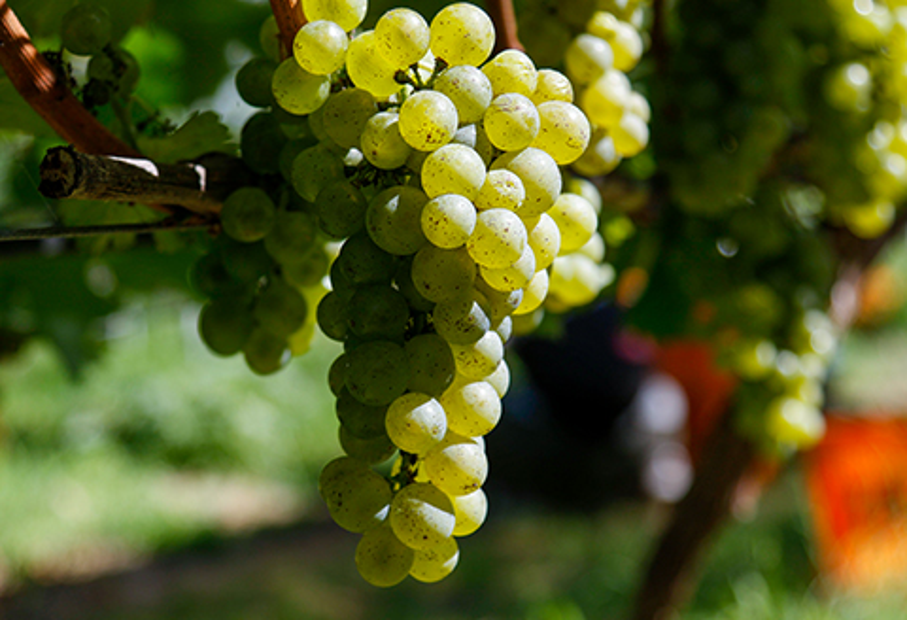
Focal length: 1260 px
Give me the depth of the green grape at <354, 494>.
A) 477mm B) 256mm

B)

Now determine: the spot at pixel <269, 152> or the spot at pixel <375, 341>, which is farther from the camera?
A) the spot at pixel <269, 152> B) the spot at pixel <375, 341>

A)

Find the depth of the grape stem at <142, 180>.
A) 272mm B) 188mm

A)

What is the direct line distance between the green grape at <354, 494> and the grape stem at <142, 180>?
A) 82mm B) 46mm C) 26mm

A)

